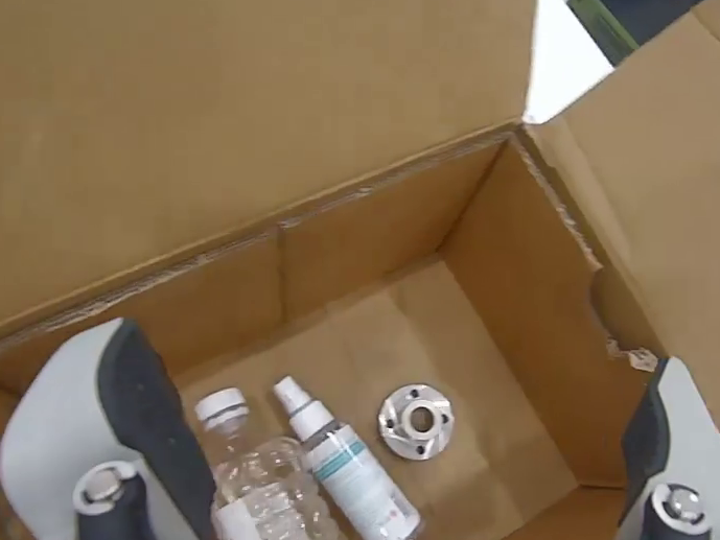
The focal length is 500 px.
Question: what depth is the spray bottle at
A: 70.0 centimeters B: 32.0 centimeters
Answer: B: 32.0 centimeters

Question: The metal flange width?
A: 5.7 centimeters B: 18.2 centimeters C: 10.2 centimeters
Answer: A: 5.7 centimeters

